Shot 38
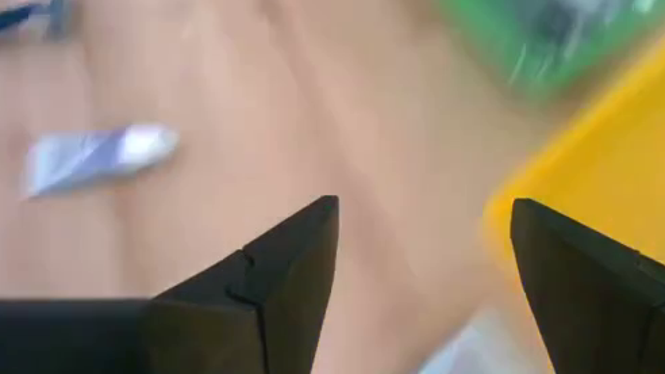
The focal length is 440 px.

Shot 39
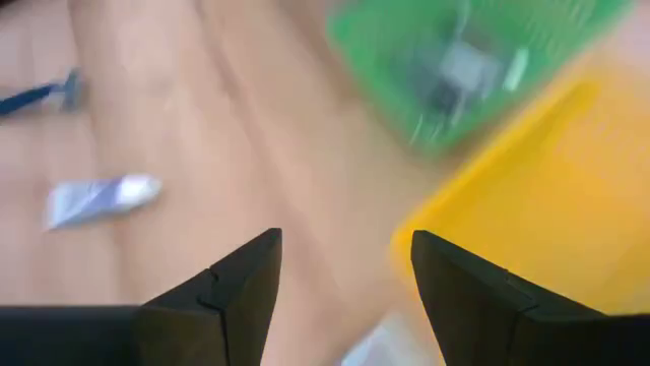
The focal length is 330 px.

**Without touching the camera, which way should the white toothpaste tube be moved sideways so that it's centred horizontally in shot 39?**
right

